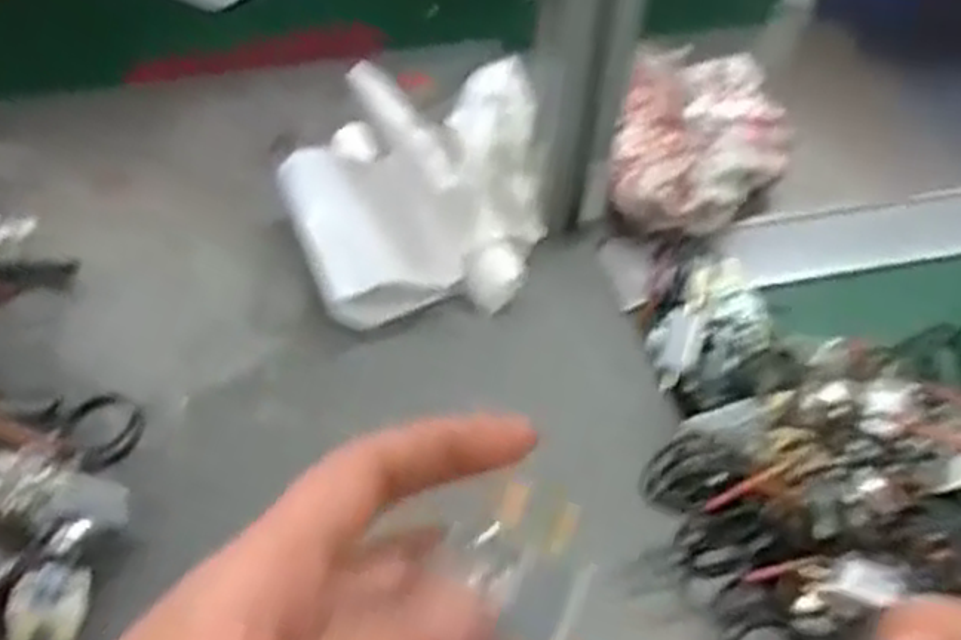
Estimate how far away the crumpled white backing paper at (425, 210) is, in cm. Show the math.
Edge pixels: (366, 61), (366, 331)
Actual size ≈ 15.3 cm
Apparent size = 331 - 61 = 270 px
Focal length ≈ 1060 px
Depth = focal length * actual size / apparent size = 1060 * 15.3 / 270 = 60.1 cm
